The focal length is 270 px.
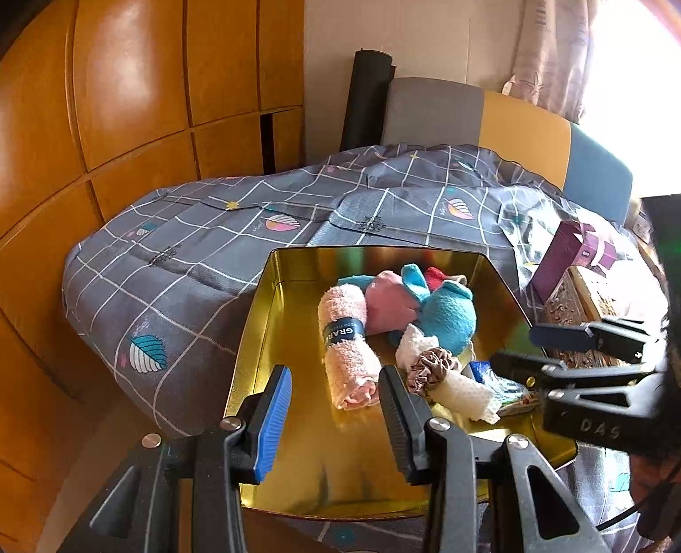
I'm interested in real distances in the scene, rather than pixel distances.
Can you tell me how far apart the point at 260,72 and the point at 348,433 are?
1249mm

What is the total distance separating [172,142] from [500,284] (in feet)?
2.974

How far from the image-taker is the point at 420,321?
0.800ft

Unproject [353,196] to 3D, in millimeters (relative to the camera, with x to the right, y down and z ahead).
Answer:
(26, -153, 507)

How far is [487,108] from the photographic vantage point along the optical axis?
2.559 ft

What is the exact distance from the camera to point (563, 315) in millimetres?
231

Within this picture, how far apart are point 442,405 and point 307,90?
1.523m

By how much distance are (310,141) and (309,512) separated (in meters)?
1.562

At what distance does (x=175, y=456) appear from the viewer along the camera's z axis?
0.185 ft

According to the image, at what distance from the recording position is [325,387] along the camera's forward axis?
0.238 m

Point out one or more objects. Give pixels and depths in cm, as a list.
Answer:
- grey checked quilt (172, 264): 38.2 cm

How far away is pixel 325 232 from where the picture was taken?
0.445 meters

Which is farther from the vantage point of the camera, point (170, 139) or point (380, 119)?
point (380, 119)

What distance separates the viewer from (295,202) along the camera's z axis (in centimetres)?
54.8

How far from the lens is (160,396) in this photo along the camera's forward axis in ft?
0.717

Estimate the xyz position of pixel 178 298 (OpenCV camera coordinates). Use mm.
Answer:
(-218, 26, 320)

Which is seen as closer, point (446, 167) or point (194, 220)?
point (194, 220)
